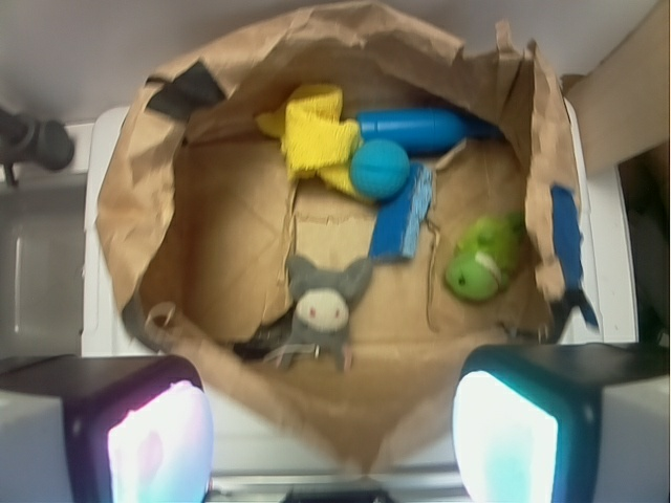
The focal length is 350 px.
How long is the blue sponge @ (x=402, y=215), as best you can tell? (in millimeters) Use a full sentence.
At full length, the blue sponge @ (x=402, y=215) measures close to 72 mm.

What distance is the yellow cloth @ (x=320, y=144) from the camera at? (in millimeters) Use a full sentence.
Measured from the camera, the yellow cloth @ (x=320, y=144) is 220 mm away.

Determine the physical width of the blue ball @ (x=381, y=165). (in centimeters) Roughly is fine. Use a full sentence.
In reality, the blue ball @ (x=381, y=165) is 4 cm wide.

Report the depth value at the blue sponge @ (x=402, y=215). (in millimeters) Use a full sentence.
Measured from the camera, the blue sponge @ (x=402, y=215) is 238 mm away.

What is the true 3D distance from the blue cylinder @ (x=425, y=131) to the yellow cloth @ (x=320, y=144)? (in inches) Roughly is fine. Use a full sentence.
The distance from the blue cylinder @ (x=425, y=131) to the yellow cloth @ (x=320, y=144) is 3 in.

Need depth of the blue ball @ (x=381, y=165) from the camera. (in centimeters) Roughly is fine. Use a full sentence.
The z-distance from the camera to the blue ball @ (x=381, y=165) is 22 cm.

